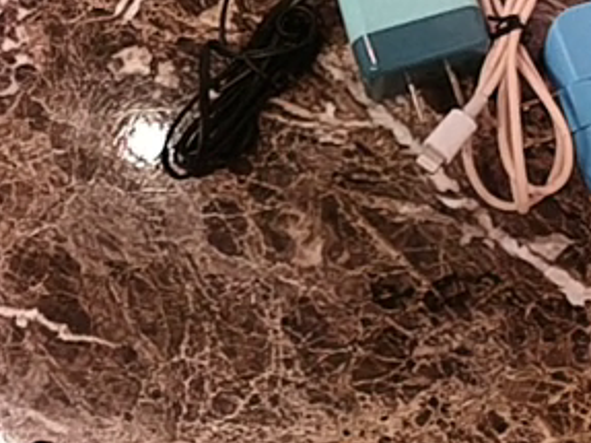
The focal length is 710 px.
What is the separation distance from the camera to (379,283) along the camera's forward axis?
22.0 centimetres

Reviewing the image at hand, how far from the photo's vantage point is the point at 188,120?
0.237m

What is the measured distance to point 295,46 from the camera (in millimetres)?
222

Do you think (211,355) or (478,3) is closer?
(478,3)

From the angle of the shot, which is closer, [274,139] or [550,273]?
[550,273]

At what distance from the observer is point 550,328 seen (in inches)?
8.21

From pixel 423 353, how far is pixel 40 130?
0.155 metres

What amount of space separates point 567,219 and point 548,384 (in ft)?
0.173

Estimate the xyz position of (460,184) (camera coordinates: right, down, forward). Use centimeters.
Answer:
(5.2, -1.1, 22.0)

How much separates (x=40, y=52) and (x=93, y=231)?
0.074m

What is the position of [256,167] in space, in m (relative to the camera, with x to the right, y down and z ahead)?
(-0.013, -0.017, 0.231)

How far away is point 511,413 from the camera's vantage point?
0.679 feet

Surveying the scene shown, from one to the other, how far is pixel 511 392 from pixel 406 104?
0.324 ft

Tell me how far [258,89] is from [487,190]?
80mm

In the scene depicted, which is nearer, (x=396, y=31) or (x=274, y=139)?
(x=396, y=31)

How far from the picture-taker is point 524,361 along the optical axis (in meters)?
0.209

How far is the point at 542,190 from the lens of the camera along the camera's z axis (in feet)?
0.659

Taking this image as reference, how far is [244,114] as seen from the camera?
0.223m

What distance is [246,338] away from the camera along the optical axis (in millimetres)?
224

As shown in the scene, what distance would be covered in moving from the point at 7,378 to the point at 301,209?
0.121m

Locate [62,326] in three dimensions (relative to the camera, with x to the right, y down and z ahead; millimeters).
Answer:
(-80, 37, 234)
